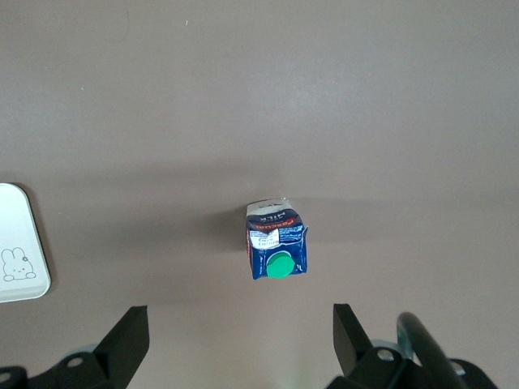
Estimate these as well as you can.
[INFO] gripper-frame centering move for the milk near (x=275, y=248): Right 2.9 cm; down 2.5 cm.
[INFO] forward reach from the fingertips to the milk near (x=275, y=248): 20.1 cm.
